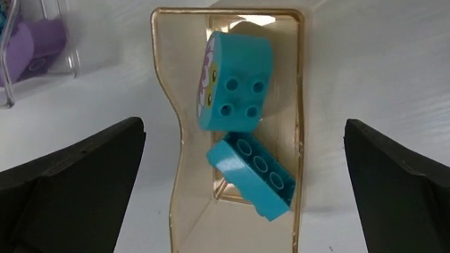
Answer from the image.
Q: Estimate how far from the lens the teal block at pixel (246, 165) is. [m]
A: 0.225 m.
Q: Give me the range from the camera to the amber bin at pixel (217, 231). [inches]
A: 9.8 in.
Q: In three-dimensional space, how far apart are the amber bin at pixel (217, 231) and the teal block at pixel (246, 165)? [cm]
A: 6.1 cm.
